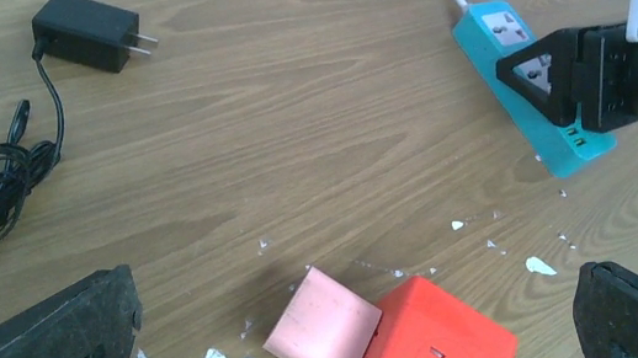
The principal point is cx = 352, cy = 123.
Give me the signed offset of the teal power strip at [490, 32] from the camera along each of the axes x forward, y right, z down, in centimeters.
(39.8, 11.4, -7.5)

